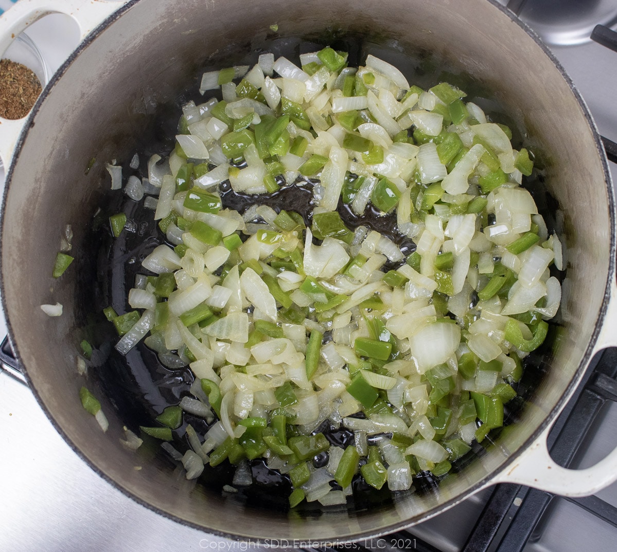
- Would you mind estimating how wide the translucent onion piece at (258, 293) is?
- 1.0 centimetres.
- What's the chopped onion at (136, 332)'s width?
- 0.7 centimetres.
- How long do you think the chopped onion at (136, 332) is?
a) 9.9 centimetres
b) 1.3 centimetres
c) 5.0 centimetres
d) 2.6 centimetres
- d
